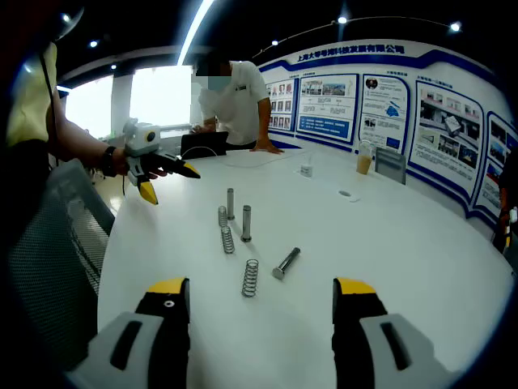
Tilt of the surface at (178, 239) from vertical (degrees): 90
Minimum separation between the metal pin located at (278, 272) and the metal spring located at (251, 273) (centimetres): 1.8
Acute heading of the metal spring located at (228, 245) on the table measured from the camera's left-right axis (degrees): 74
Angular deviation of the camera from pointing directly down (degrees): 65
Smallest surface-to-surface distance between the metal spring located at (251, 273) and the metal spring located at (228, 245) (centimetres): 2.9
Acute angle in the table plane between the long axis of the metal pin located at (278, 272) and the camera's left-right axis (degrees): 50
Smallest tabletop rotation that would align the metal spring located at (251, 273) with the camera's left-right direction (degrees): 87
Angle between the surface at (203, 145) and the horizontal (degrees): 85
